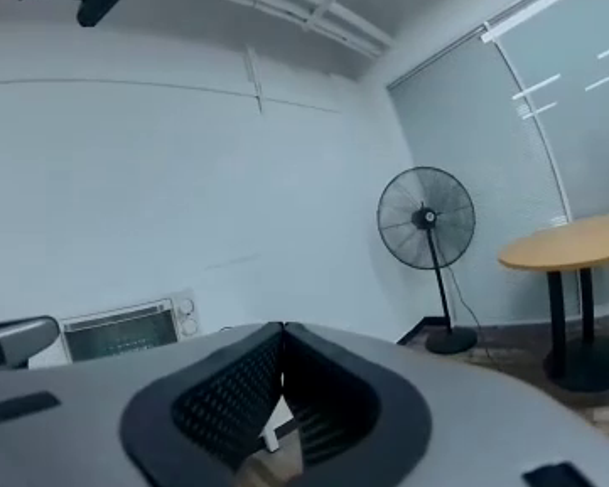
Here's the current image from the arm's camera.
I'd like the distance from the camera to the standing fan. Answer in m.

1.77

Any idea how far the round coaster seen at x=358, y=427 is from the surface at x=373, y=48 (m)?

Not in this picture.

